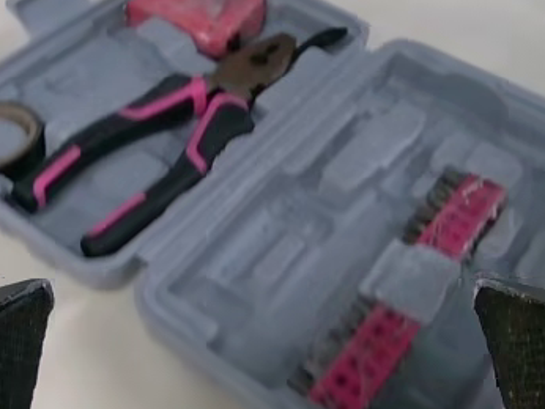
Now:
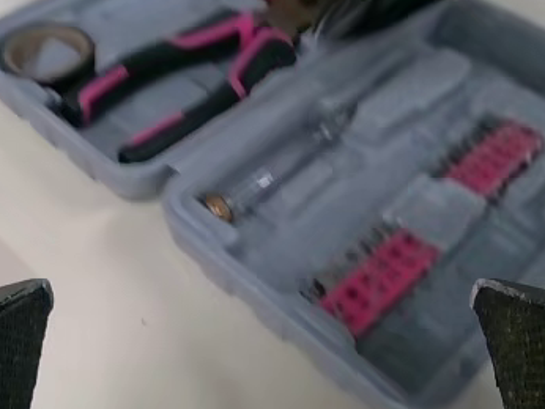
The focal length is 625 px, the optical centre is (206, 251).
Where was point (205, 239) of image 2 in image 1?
[184, 337]
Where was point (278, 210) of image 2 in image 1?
[253, 289]
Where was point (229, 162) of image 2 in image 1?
[198, 246]
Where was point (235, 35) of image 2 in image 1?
[188, 102]
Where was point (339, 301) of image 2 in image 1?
[329, 390]
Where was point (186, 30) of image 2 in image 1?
[137, 101]
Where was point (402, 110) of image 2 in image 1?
[365, 172]
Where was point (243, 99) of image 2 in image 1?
[205, 175]
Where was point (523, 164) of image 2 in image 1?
[490, 221]
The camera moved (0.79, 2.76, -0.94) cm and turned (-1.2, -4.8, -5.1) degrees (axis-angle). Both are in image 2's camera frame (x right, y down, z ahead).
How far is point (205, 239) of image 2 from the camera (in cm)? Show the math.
Same point in image 1: (184, 337)
Lens distortion: small
Without the rotation = (184, 337) rotated by (1.2, 4.8, 5.1) degrees = (229, 324)
Parallax in y = 324 − 239 = 85 px
Pixels from centre = 324 − 251 = 73 px
Depth = (focal length × move down − pixels from centre × move ahead) / parallax = (625 × 2.76 − 73 × (-0.94)) / 85 = (1725 − (-68.62)) / 85 = 1793.62 / 85 = 21.1 cm
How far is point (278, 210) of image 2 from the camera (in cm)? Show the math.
Same point in image 1: (253, 289)
Lens distortion: small
Without the rotation = (253, 289) rotated by (1.2, 4.8, 5.1) degrees = (303, 283)
Parallax in y = 283 − 210 = 73 px
Pixels from centre = 283 − 251 = 32 px
Depth = (focal length × move down − pixels from centre × move ahead) / parallax = (625 × 2.76 − 32 × (-0.94)) / 73 = (1725 − (-30.08)) / 73 = 1755.08 / 73 = 24.0 cm
